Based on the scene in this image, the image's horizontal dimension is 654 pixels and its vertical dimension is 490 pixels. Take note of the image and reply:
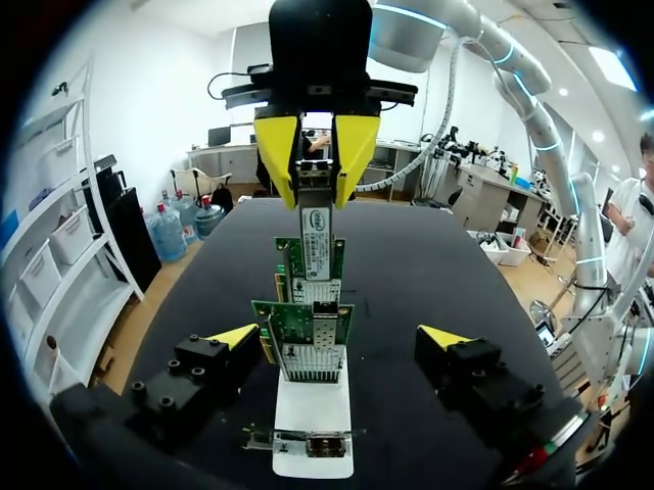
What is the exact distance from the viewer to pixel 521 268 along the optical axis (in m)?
1.661

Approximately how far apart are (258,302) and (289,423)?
155 millimetres

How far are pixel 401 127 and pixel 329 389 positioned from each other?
2986mm

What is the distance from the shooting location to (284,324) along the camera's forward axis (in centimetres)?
13.7

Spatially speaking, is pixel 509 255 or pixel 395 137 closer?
pixel 509 255

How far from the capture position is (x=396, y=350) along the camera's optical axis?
0.257 meters

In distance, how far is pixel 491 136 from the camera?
220.6 centimetres

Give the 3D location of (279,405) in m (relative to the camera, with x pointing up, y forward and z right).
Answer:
(-0.172, 0.185, -0.063)

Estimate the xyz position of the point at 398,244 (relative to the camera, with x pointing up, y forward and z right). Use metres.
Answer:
(0.012, 0.470, 0.136)

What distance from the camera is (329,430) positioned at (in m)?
0.166

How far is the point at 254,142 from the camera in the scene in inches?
81.56

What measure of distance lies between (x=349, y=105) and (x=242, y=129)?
313.7 cm

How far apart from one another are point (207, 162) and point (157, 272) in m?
1.961

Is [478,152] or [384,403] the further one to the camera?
[478,152]

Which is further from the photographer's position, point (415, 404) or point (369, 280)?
point (369, 280)

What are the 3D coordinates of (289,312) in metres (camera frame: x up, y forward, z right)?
(-0.041, 0.131, -0.030)

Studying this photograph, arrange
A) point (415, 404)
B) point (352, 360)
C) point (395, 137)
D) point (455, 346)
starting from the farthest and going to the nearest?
point (395, 137) > point (352, 360) > point (415, 404) > point (455, 346)

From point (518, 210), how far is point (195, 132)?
399.1 centimetres

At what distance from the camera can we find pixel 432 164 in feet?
7.322

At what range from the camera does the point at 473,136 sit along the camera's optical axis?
2265 mm

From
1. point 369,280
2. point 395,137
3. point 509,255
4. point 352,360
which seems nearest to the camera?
point 352,360

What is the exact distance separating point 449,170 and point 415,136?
85.0cm

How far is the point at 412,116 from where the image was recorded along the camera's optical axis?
2.350 m
